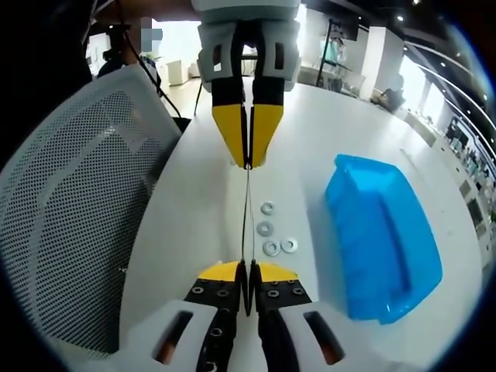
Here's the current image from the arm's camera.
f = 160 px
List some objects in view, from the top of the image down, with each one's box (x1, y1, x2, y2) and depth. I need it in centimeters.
- metal washer: [260, 202, 274, 215], 16.9 cm
- metal washer: [257, 221, 274, 237], 15.3 cm
- metal washer: [280, 238, 298, 253], 14.3 cm
- metal washer: [263, 240, 281, 257], 14.1 cm

